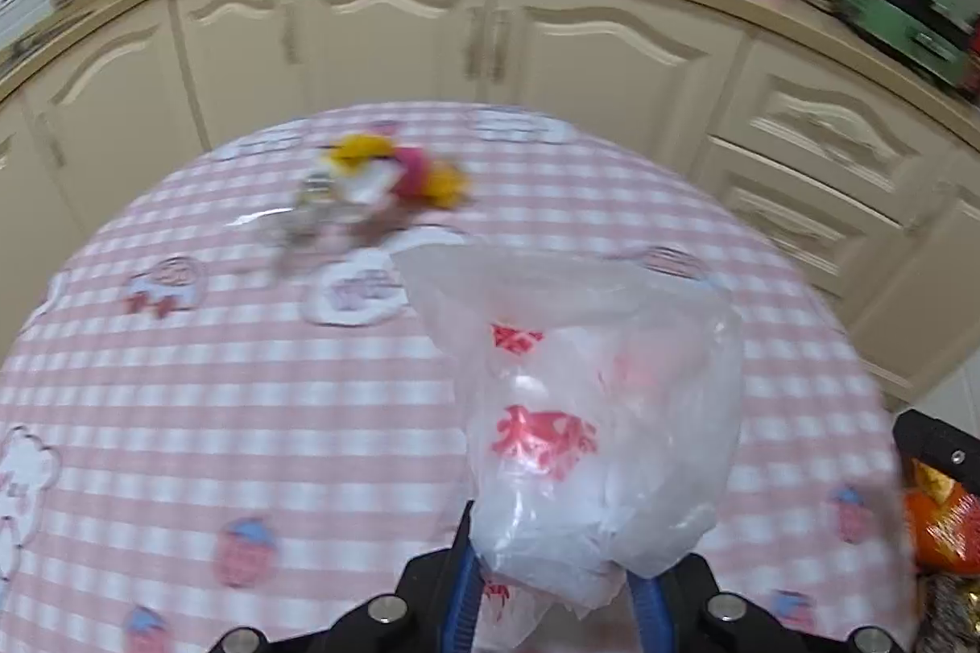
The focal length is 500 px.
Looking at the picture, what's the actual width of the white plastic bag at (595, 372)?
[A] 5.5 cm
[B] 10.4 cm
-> A
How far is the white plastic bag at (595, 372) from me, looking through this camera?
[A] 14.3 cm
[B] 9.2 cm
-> B
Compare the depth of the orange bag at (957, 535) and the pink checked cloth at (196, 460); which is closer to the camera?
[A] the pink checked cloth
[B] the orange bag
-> A
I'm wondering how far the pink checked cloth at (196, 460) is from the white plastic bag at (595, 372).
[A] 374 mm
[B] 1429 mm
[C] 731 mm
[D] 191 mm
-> D
